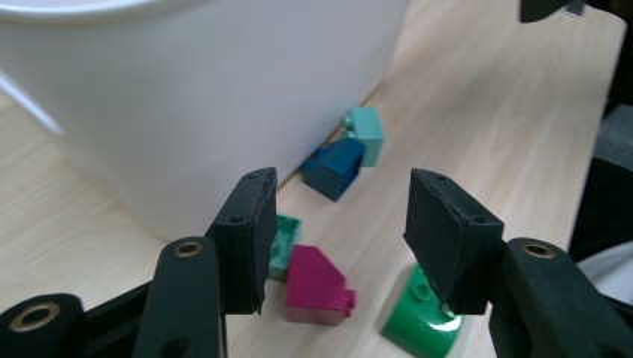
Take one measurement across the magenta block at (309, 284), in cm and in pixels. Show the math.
Real size ≈ 2.8 cm
Opposite edges: (287, 284), (344, 284)
Size in pixels = 344 − 287 = 57 px
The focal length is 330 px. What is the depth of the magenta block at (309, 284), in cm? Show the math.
Depth = focal length × real size / size in pixels = 330 × 2.8 / 57 = 16.2 cm
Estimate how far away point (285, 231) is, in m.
0.19
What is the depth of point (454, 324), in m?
0.16
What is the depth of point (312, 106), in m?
0.19
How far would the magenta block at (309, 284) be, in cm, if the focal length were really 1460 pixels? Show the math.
Depth = focal length × real size / size in pixels = 1460 × 2.8 / 57 = 71.7 cm
